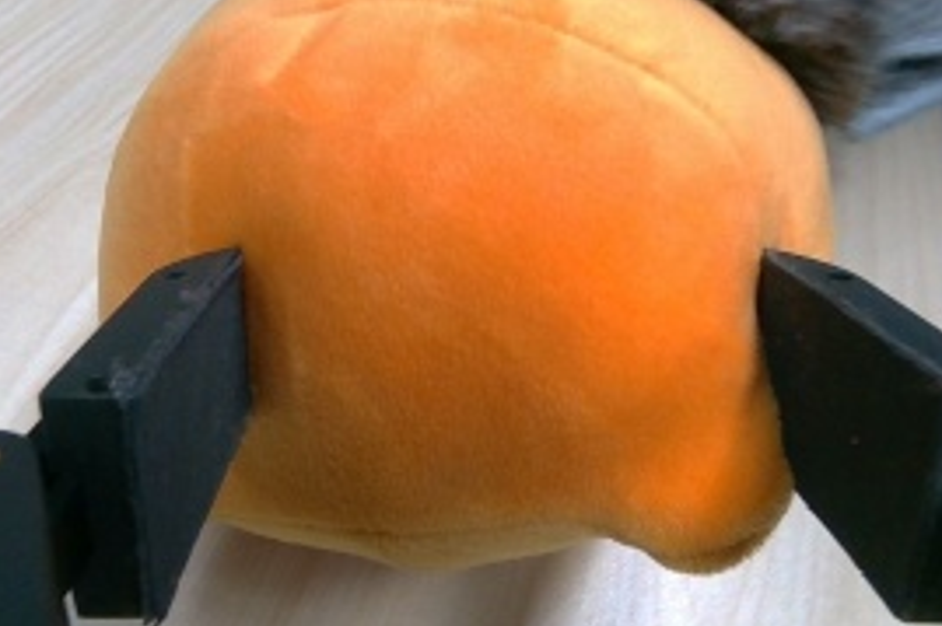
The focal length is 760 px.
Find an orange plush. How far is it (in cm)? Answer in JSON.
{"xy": [495, 152], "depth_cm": 8.4}
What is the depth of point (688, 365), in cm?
8.4
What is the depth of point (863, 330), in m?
0.075
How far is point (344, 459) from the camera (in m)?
0.092
